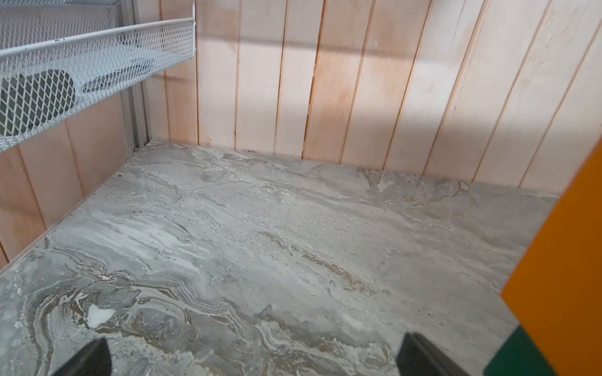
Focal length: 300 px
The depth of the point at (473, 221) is 15.6 in.
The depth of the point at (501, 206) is 17.1 in.
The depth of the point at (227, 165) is 17.1 in.
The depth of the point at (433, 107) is 18.9 in.
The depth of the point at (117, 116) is 16.2 in.
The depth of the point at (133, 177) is 14.9 in.
